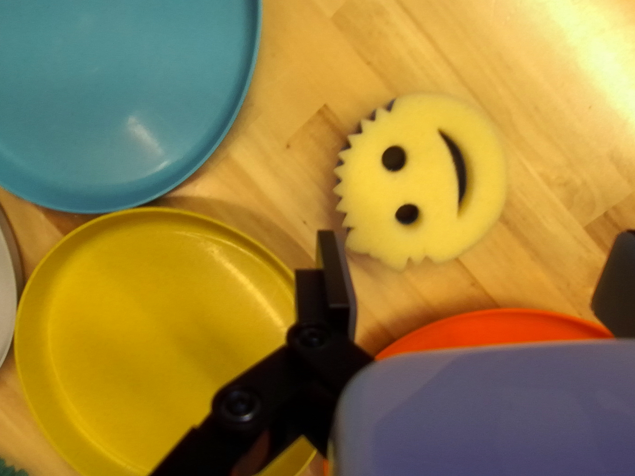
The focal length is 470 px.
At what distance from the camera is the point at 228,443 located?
0.087 metres

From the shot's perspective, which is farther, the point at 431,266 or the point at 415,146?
the point at 431,266

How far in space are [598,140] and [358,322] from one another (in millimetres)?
192

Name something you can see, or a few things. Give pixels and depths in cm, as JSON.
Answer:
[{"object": "blue plate", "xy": [86, 88], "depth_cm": 32.0}]

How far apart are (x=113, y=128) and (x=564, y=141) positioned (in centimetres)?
30.0

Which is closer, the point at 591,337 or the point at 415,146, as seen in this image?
the point at 415,146

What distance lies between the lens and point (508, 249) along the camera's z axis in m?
0.326

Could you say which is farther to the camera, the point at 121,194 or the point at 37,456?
the point at 37,456

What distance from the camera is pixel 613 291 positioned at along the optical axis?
0.150 meters

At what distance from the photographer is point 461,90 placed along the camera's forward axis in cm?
30.5

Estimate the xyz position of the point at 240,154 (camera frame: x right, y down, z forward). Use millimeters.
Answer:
(-54, -59, 326)

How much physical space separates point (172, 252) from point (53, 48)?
0.164 metres

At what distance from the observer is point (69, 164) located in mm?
333

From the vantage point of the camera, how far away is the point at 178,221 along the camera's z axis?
334 millimetres

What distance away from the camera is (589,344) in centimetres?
8.2

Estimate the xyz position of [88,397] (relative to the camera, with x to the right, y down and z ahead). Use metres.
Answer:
(-0.193, 0.135, 0.378)

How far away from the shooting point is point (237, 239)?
0.333 meters

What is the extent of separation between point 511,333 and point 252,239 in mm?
191
